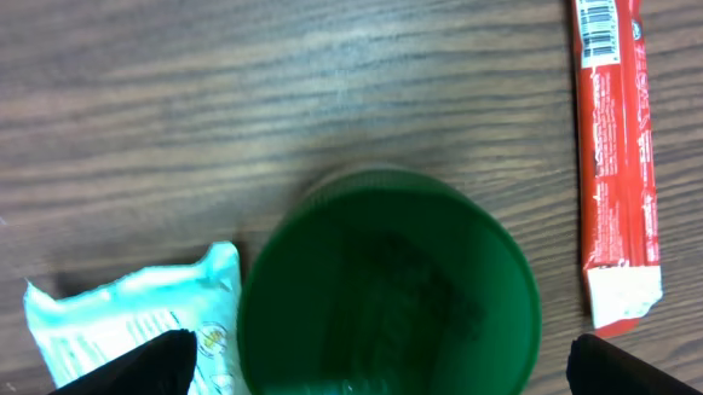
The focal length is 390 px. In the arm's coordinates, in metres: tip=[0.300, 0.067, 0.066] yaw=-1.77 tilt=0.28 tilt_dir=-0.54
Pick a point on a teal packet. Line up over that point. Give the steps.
Teal packet: at (90, 326)
Where the gripper would land: (382, 352)
Offset right in the image: about -0.100 m
Offset up in the image: about -0.014 m (measured parallel to the ground, though from here the point appears above the landing spot)
Image right, in the arm's axes = (cos(yaw), sin(yaw)) = (cos(-1.77), sin(-1.77)) = (-0.198, -0.980)
Image up, in the arm's axes = (-sin(yaw), cos(yaw)) = (0.980, -0.198)
Move = offset right * image right + offset up * image up = -0.100 * (-0.198, -0.980) + (-0.014) * (0.980, -0.198) = (0.006, 0.101) m
Goal = tip + move = (0.300, 0.067) + (0.006, 0.101) = (0.306, 0.168) m
Length of the move = sqrt(0.006^2 + 0.101^2) = 0.101 m
Lined up already (within 0.02 m)? 0.101 >= 0.02, so no
